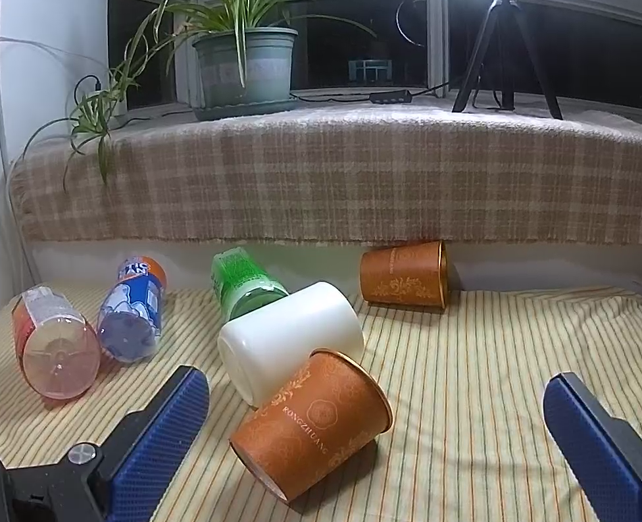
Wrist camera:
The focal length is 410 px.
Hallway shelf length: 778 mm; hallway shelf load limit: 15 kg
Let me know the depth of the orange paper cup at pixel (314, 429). 8.4 inches
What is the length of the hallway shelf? The hallway shelf is 778 mm long.
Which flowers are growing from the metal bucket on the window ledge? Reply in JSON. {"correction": "It is not a metal bucket of flowers; it is a pot holding a plant with long, narrow green leaves"}
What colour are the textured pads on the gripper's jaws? Dark blue
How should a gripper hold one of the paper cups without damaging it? Grip its sides gently to avoid crushing
